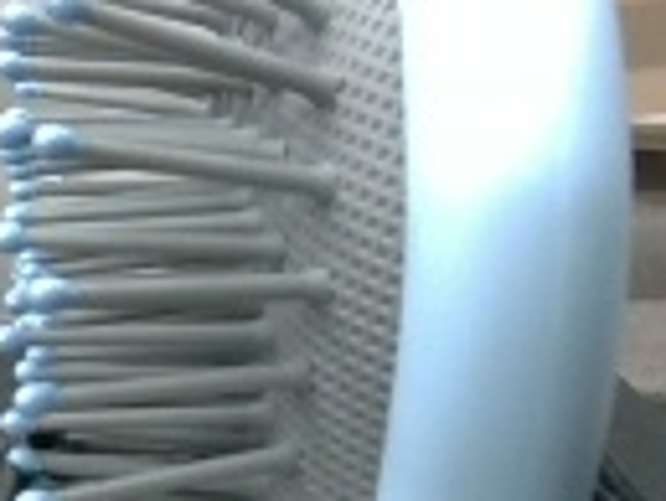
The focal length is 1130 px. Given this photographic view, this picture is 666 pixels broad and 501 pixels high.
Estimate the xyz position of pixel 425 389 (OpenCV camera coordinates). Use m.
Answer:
(0.005, 0.009, 0.070)

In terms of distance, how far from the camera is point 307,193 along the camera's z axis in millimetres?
78

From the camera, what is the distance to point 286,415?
0.080 meters

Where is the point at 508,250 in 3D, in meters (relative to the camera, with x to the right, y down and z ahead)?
(0.010, 0.000, 0.067)

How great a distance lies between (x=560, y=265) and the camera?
0.221 feet

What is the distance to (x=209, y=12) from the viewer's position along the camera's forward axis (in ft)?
0.283

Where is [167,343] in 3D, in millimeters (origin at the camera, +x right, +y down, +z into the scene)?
(-12, 7, 81)

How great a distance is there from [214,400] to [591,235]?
2.9 cm

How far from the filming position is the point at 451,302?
6.8 cm

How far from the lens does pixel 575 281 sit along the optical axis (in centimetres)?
6.8

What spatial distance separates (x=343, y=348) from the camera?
7.5 centimetres

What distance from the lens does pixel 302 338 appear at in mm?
79

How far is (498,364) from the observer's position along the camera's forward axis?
2.68 inches
